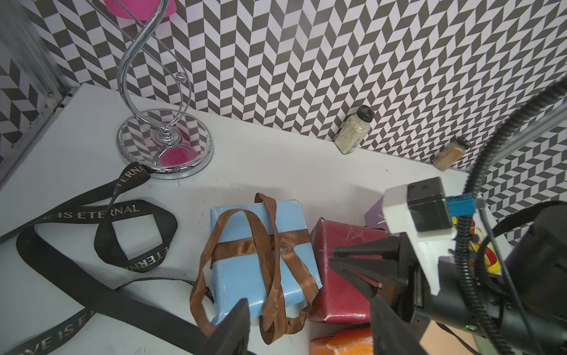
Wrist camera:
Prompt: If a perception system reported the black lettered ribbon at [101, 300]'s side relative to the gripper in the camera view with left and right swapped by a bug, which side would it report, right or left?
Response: right

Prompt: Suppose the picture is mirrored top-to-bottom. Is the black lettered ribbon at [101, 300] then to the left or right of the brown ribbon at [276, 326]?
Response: left

